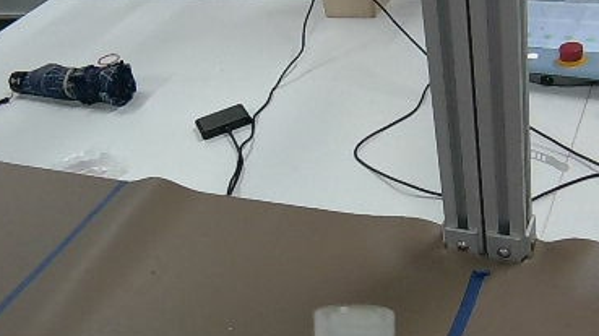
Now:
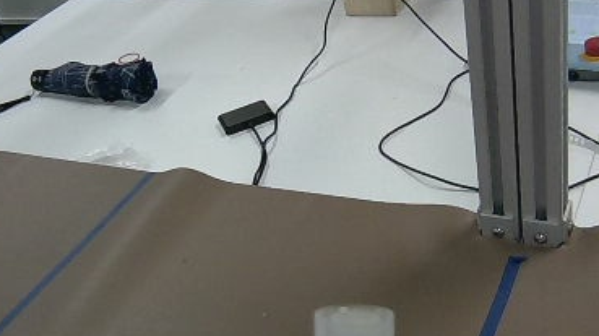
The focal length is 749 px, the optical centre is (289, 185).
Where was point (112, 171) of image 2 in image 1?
[85, 180]
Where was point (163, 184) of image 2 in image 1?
[134, 194]
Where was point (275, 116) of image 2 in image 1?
[252, 120]
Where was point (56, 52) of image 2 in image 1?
[34, 54]
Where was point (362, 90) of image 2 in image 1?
[339, 94]
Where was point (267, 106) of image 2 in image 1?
[244, 110]
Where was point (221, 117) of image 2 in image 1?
[199, 121]
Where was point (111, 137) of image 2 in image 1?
[88, 141]
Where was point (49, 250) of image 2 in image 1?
[19, 261]
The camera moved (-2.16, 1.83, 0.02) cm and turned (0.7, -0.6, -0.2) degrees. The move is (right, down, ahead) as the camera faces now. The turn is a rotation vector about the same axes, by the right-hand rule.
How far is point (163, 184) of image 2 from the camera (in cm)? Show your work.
In image 1: (134, 194)
Lens distortion: small
With the camera's turn undone = (134, 194) rotated by (-0.7, 0.6, 0.2) degrees = (142, 203)
Shift in x = 142 − 163 = -21 px
Pixels from centre = 142 − 289 = -147 px
Depth = (focal length × move right − pixels from centre × move ahead) / shift = (749 × (-2.16) − (-147) × 0.02) / (-21) = (-1617.84 − (-2.94)) / (-21) = -1614.9 / (-21) = 76.9 cm
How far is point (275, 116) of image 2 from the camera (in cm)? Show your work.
In image 1: (252, 120)
Lens distortion: small
With the camera's turn undone = (252, 120) rotated by (-0.7, 0.6, 0.2) degrees = (260, 129)
Shift in x = 260 − 275 = -15 px
Pixels from centre = 260 − 289 = -29 px
Depth = (focal length × move right − pixels from centre × move ahead) / shift = (749 × (-2.16) − (-29) × 0.02) / (-15) = (-1617.84 − (-0.58)) / (-15) = -1617.26 / (-15) = 107.8 cm
